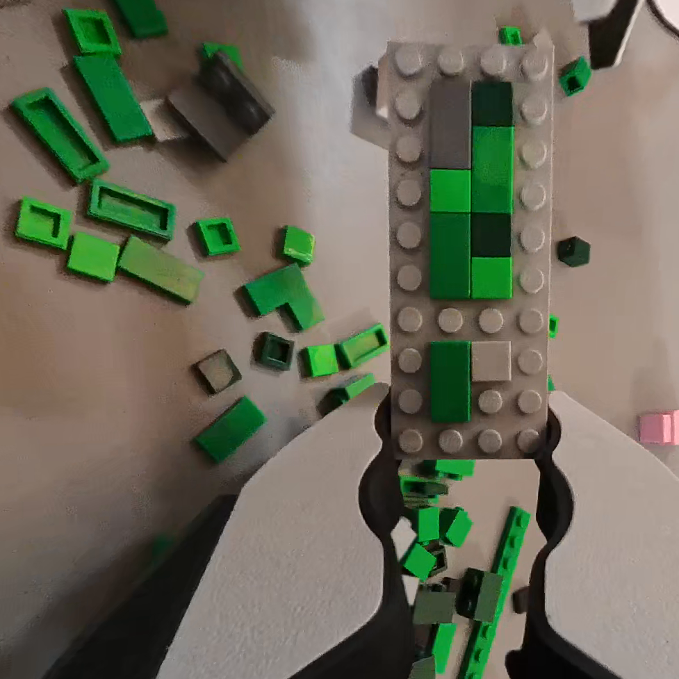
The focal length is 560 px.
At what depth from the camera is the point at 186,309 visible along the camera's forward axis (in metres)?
0.14

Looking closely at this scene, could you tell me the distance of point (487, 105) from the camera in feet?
0.37

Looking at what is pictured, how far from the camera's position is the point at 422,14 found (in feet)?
0.64

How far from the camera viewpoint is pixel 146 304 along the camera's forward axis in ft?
0.46

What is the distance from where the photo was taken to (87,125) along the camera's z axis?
5.55 inches

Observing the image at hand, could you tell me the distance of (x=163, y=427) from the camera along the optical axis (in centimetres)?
13.7
